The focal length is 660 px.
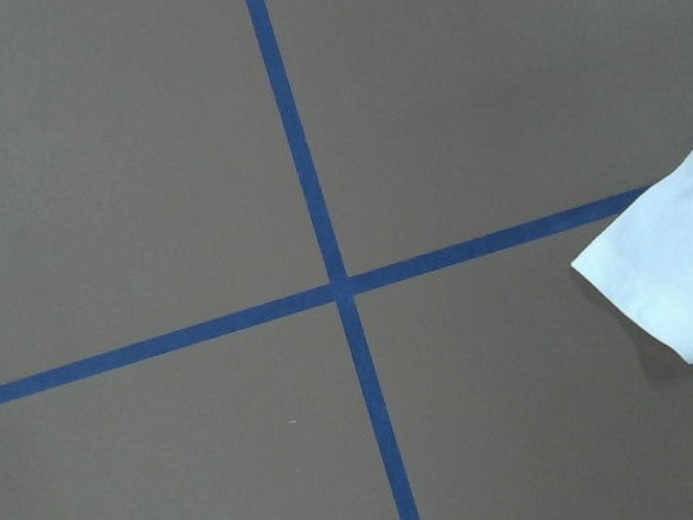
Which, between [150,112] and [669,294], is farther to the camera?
[150,112]

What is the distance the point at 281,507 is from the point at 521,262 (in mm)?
185

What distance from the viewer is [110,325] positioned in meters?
0.363

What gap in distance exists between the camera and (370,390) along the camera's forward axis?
13.96 inches

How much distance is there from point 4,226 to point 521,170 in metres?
0.292

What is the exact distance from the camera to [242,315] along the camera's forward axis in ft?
1.182

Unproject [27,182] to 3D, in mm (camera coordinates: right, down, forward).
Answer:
(-183, -44, 371)

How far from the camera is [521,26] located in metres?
0.364

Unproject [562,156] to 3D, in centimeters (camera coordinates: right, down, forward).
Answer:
(11.5, -5.6, 35.8)

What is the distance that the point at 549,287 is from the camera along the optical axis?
354mm

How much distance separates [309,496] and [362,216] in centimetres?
15.4

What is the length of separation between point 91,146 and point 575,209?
271 millimetres

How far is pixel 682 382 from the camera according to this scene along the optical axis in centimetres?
34.7

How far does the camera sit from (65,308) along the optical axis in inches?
14.36

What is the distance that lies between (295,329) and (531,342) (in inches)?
4.97

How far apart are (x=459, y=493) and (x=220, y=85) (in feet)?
0.849

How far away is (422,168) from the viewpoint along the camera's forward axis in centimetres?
36.1

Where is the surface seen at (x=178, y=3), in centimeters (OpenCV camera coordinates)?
(-9.6, -14.6, 37.4)

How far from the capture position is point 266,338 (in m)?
0.359
